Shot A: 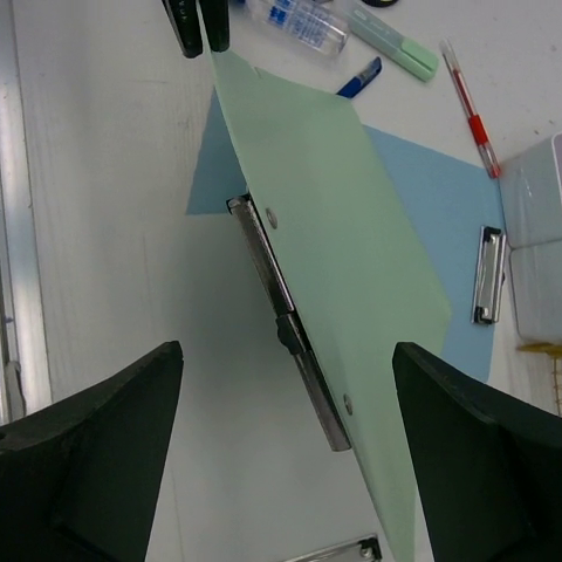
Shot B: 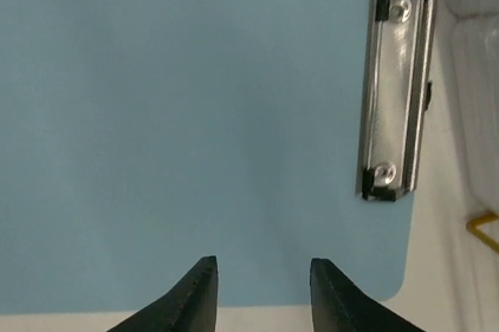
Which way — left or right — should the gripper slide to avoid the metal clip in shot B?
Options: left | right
left

